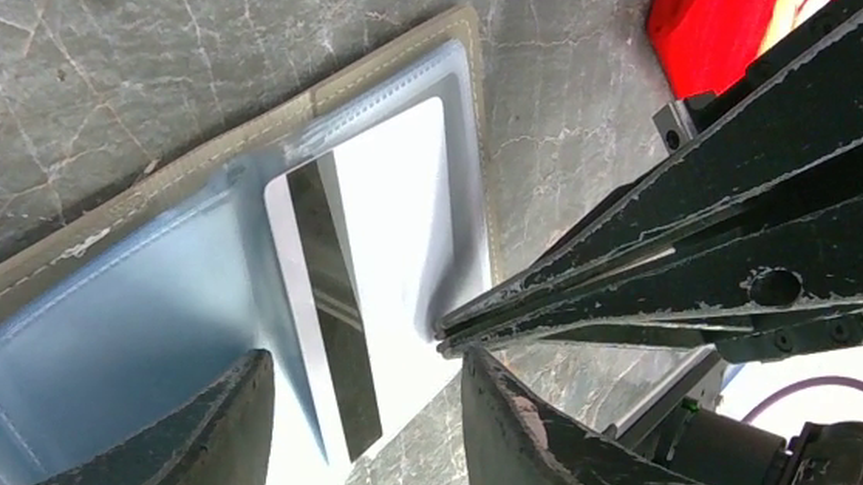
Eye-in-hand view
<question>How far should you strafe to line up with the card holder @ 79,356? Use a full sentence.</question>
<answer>The arm's lateral step to align the jaws with the card holder @ 79,356 is 0.052 m left.</answer>
